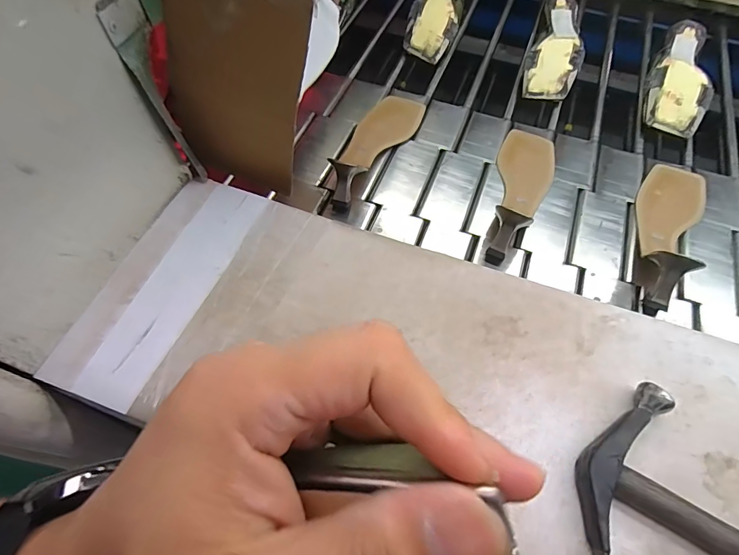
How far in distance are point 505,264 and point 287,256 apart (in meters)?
0.279

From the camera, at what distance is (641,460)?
33.9 centimetres

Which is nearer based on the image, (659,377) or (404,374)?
(404,374)

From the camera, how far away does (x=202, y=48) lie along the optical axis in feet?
1.232

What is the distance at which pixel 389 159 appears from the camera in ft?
1.874

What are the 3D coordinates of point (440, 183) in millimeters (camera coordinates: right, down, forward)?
(94, -124, 548)

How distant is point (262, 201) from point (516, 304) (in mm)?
288

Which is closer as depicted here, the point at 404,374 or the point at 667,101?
the point at 404,374

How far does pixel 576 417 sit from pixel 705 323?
0.750 feet

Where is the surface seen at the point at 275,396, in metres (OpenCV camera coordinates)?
(-0.022, 0.028, 0.102)

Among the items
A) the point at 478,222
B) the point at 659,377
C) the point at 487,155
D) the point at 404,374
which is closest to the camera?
the point at 404,374

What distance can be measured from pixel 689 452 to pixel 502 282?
204mm

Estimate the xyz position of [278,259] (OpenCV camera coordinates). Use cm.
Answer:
(-9.1, -1.9, 42.6)

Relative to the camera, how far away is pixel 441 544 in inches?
3.83

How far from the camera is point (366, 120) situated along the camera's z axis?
0.584 meters

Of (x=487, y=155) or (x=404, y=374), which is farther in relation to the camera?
(x=487, y=155)

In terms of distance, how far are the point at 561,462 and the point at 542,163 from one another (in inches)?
15.00

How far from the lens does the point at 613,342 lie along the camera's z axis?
38.7 cm

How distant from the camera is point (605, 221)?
1.708 ft

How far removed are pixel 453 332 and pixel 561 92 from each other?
45.5cm

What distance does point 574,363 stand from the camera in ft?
1.242

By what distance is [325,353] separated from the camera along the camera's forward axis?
102 millimetres

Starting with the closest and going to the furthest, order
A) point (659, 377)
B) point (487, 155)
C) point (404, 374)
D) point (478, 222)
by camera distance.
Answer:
point (404, 374) → point (659, 377) → point (478, 222) → point (487, 155)
